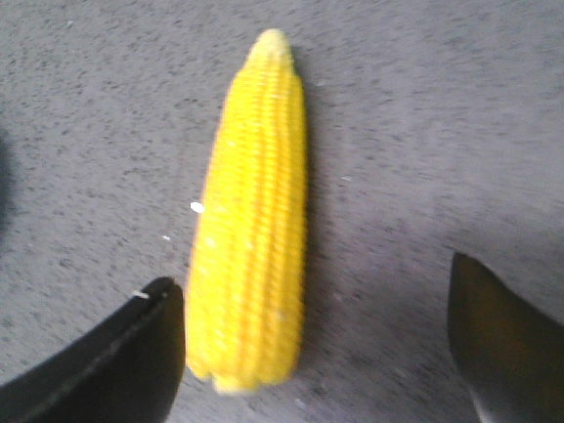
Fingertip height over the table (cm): 12.7
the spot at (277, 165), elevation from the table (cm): 4.0
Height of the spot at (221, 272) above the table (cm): 4.6
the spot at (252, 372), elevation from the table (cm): 3.6
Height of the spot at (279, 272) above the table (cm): 3.9
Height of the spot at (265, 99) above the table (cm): 3.9
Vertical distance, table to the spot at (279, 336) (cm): 3.7
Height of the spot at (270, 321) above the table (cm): 4.1
